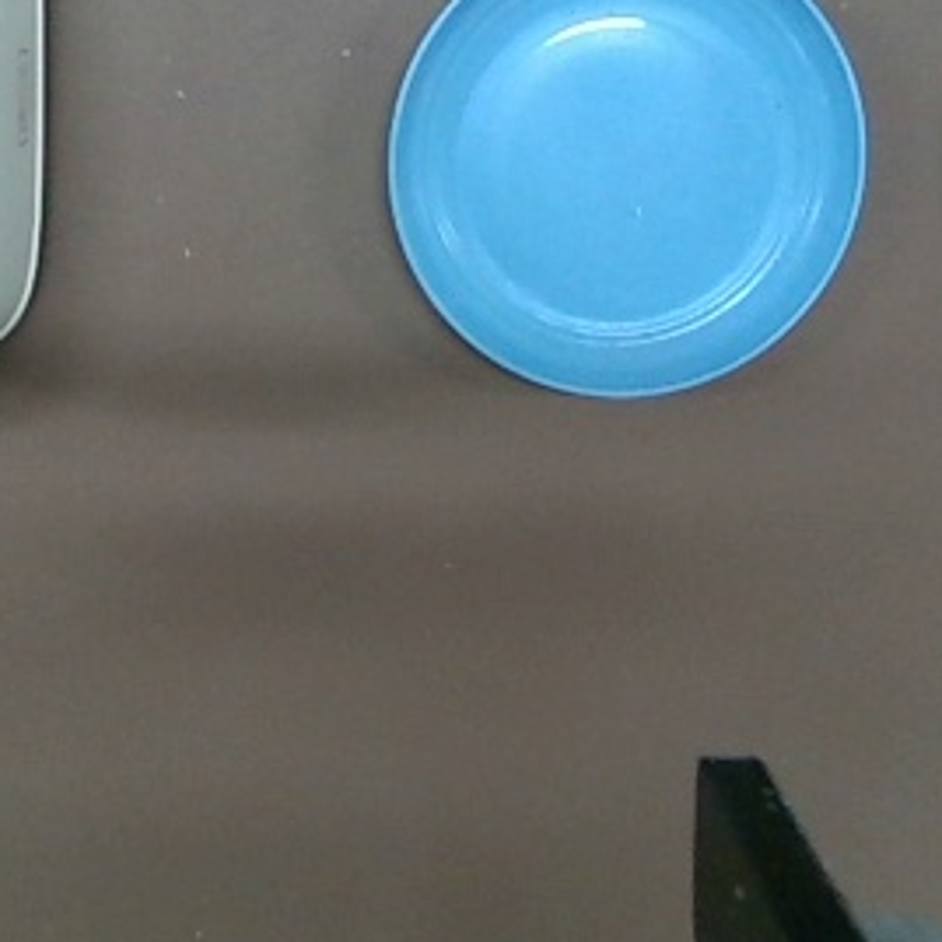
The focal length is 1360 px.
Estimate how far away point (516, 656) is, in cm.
62.5
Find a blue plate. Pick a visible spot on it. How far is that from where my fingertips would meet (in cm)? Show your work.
Where the fingertips would meet: at (300, 786), depth ≈ 16.4 cm
Blue plate: at (628, 134), depth ≈ 57.8 cm
Forward = object depth - fingertip depth = 57.8 - 16.4 = 41.4 cm
Right of the fingertips ≈ 11.4 cm
Down from the fingertips ≈ -12.1 cm
Distance = √(forward² + right² + down²) = √(41.4² + 11.4² + (-12.1)²) = 44.6 cm
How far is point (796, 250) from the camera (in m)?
0.579
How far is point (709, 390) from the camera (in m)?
0.604
